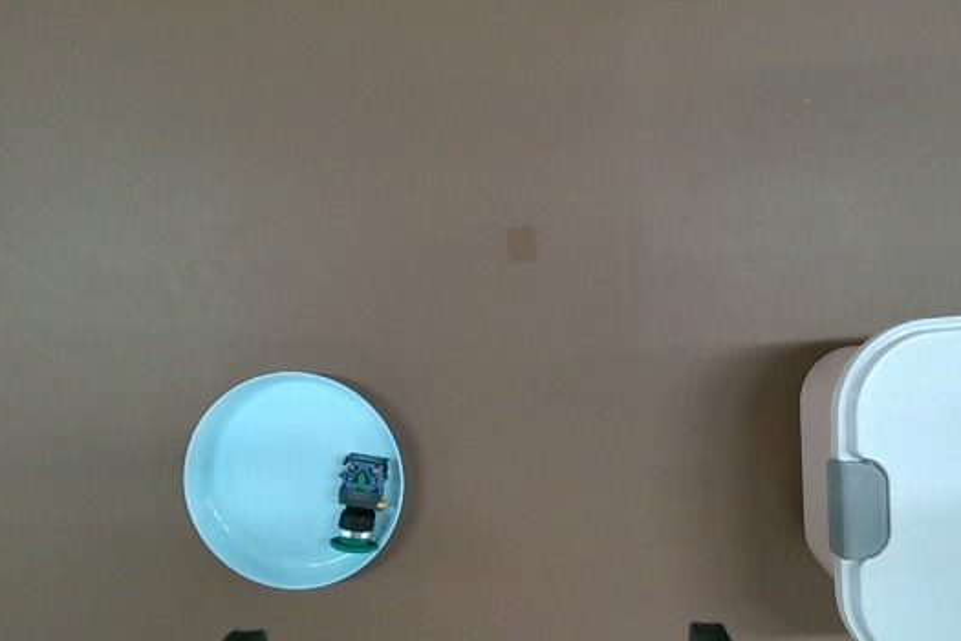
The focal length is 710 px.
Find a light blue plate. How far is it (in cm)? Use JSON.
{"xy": [271, 444], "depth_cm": 60.6}
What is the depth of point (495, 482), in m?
0.61
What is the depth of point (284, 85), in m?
0.58
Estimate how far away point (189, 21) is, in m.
0.58
